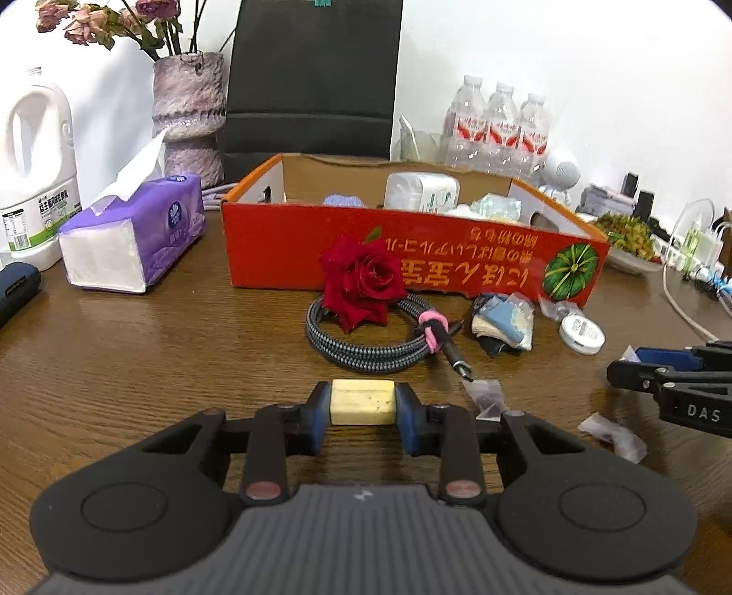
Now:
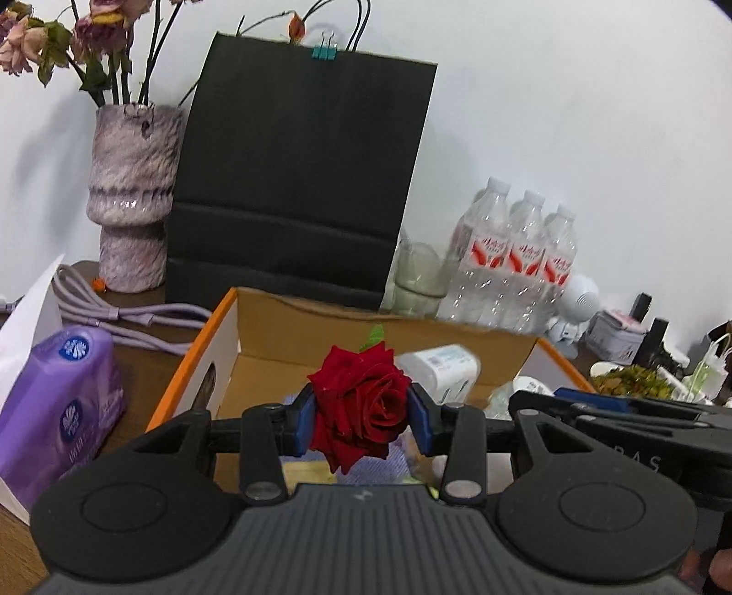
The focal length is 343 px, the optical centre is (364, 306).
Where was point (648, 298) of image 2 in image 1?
[635, 177]
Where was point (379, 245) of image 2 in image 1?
[379, 122]
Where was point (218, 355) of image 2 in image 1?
[273, 187]
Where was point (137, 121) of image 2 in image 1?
[191, 65]
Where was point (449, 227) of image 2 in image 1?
[441, 119]
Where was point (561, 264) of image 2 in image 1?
[536, 137]
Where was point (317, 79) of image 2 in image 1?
[321, 20]
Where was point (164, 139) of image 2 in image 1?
[212, 75]
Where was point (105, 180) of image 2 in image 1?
[170, 108]
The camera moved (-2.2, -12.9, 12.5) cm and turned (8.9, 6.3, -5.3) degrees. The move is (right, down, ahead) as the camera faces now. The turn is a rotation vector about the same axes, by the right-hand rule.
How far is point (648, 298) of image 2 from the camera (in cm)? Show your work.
Match in image 1: (635, 177)
Lens distortion: too large to triangulate
Depth ≈ 53.2 cm
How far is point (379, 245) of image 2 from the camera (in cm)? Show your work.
Match in image 1: (379, 122)
Lens distortion: too large to triangulate
Depth ≈ 36.4 cm
